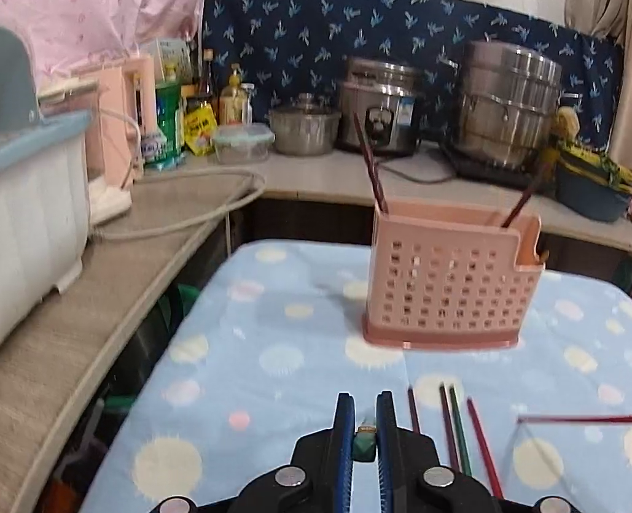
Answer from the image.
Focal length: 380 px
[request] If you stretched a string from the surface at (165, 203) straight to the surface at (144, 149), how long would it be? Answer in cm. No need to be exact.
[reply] 30
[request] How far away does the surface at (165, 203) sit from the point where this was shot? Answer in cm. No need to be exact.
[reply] 58
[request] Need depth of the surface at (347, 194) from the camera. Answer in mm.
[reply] 720
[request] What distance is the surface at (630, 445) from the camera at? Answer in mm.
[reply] 246
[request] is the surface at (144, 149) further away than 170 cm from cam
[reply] no
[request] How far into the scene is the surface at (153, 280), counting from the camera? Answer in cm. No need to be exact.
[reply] 39
